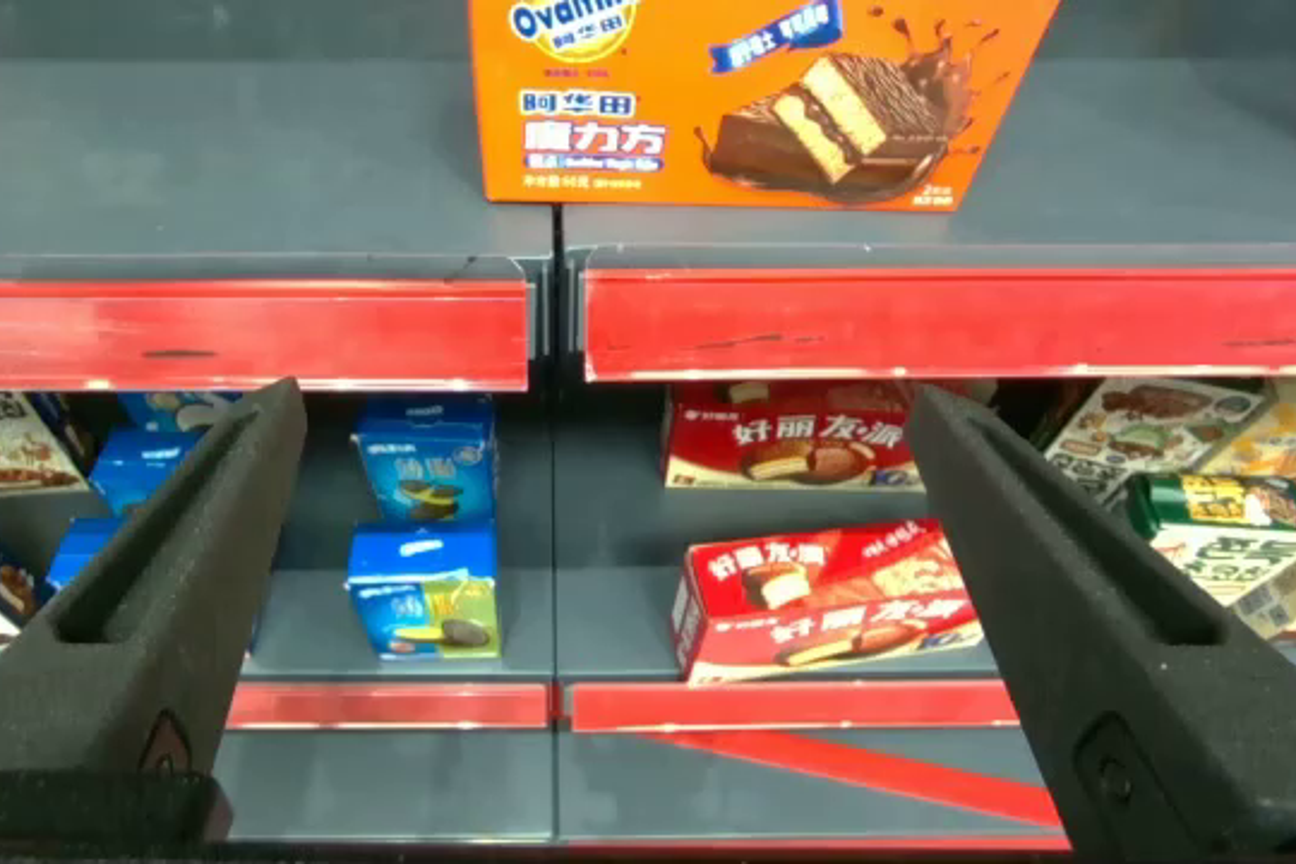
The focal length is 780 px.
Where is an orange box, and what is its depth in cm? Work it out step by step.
Location: (759, 104)
Endpoints: (478, 105), (1006, 105)
Apparent span = 1006 - 478 = 528 px
True span ≈ 18.4 cm
Depth = focal length × true span / apparent span = 780 × 18.4 / 528 = 27.2 cm
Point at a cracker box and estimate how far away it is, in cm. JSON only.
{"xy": [829, 598], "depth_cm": 53.7}
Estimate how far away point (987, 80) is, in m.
0.261
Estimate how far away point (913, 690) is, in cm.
61.2
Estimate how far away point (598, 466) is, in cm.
72.8
